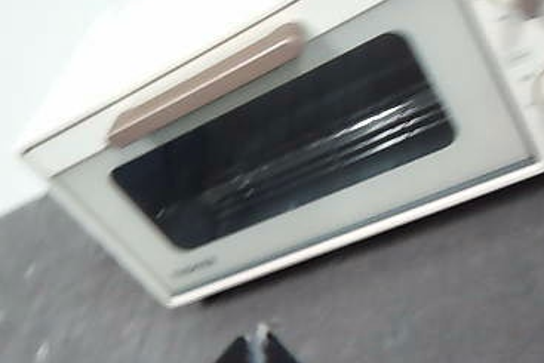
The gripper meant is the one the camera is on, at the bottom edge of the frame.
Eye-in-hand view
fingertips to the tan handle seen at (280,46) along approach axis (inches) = 10
